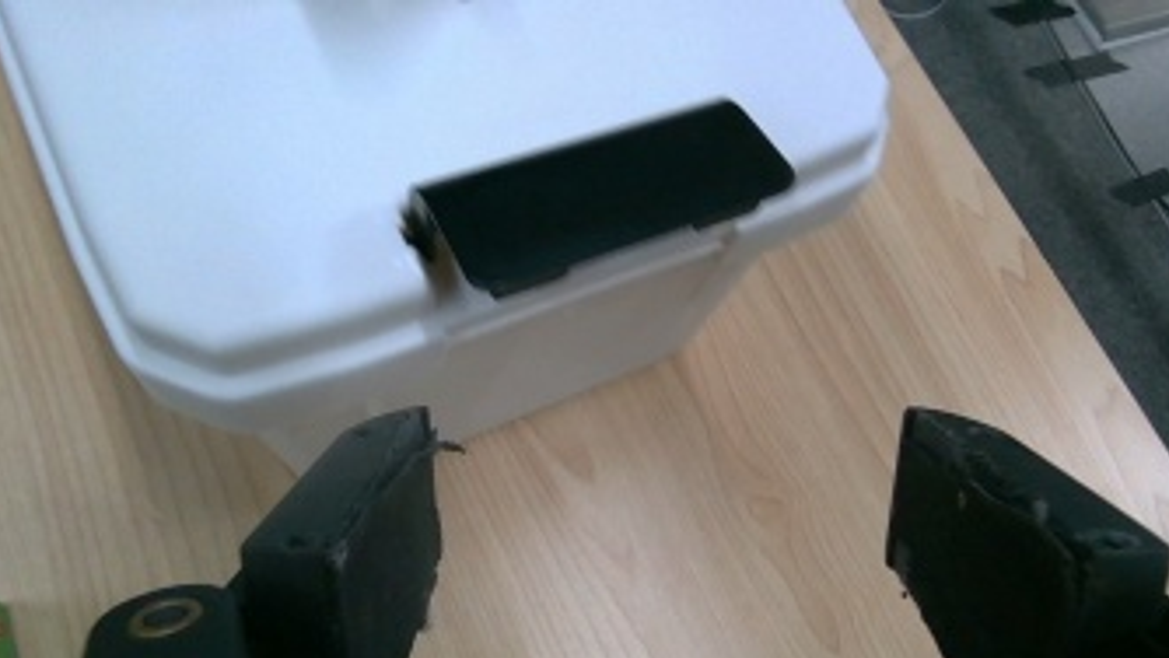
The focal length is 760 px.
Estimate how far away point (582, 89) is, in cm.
15.9
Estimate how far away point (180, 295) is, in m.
0.13
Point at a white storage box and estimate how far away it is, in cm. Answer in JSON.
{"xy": [246, 124], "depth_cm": 14.2}
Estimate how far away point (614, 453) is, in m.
0.29
